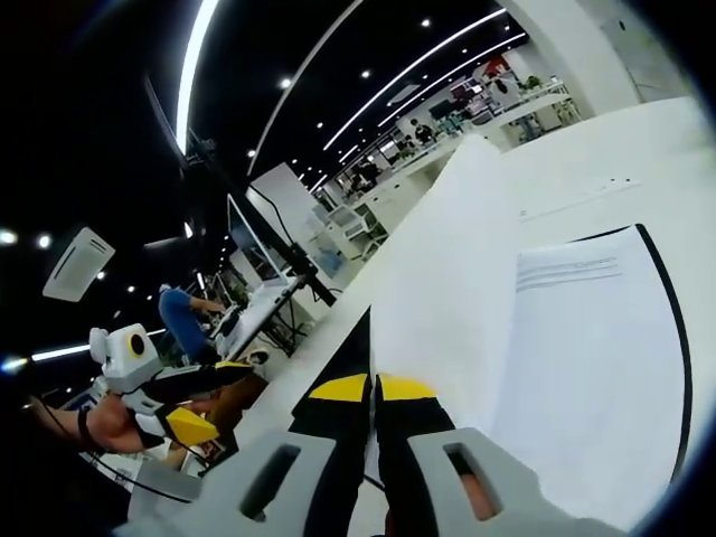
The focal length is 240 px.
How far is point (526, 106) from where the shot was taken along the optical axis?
161.6 cm

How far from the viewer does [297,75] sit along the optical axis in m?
2.096

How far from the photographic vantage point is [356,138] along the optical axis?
5.228m

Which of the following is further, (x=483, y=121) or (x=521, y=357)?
(x=483, y=121)

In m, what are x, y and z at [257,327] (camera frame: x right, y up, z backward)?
(-0.235, -0.115, -0.465)

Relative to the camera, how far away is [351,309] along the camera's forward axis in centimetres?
52.9

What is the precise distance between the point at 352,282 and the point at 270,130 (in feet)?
12.311

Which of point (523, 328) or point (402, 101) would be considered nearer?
point (523, 328)

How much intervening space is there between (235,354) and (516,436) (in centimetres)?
49.1

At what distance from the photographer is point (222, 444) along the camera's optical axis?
712 millimetres

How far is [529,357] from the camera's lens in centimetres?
15.2

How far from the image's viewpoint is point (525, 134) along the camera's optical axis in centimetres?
297.1

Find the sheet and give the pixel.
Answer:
[448, 281]

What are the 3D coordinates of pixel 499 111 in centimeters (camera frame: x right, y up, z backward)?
(235.3, 287.9, -295.2)

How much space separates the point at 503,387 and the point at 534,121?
4898mm

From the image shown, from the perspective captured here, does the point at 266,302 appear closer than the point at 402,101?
Yes

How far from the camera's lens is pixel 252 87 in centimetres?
214.9

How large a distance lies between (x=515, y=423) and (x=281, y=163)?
221.69 inches
